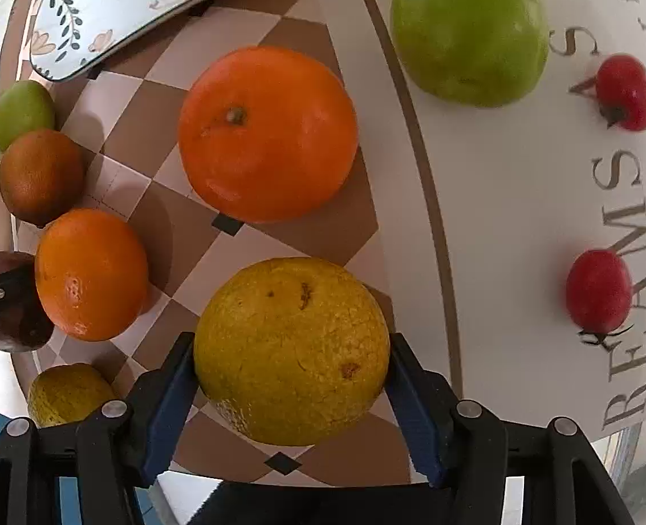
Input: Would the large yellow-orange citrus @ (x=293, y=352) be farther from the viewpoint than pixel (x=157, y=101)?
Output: No.
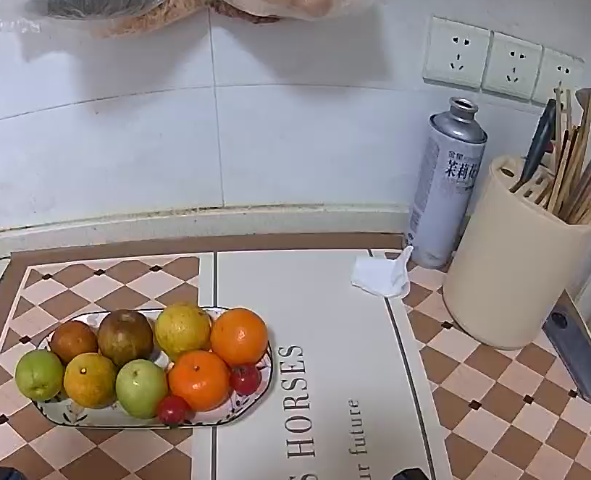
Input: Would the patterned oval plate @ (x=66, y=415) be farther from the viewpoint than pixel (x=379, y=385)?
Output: No.
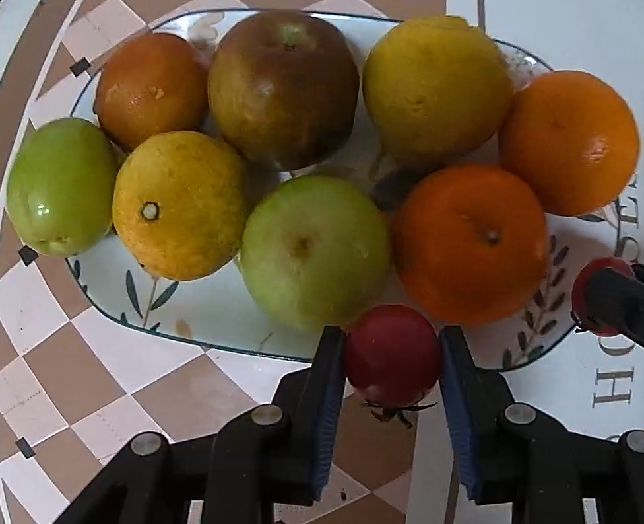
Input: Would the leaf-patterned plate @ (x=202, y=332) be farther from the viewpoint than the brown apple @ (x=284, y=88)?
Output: Yes.
